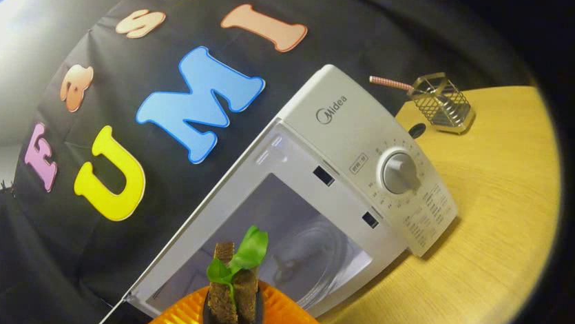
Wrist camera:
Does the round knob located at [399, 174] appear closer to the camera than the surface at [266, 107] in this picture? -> yes
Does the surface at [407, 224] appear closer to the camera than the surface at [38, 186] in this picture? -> yes
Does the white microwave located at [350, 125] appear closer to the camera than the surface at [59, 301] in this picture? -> yes
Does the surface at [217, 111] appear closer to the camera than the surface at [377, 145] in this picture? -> no
